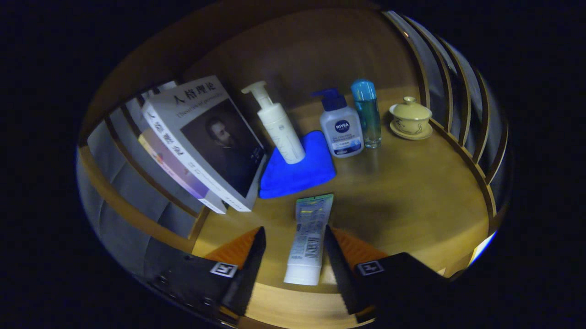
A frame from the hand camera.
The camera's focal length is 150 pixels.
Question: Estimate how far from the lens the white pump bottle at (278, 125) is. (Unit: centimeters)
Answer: 22.4 centimeters

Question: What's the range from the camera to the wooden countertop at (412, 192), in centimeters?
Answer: 15.6 centimeters

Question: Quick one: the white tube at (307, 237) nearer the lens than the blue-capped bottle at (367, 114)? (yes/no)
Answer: Yes

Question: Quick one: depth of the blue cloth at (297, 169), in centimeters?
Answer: 25.7 centimeters

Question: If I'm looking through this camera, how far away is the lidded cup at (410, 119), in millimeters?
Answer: 176 millimeters

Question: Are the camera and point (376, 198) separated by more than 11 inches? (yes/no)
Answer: No

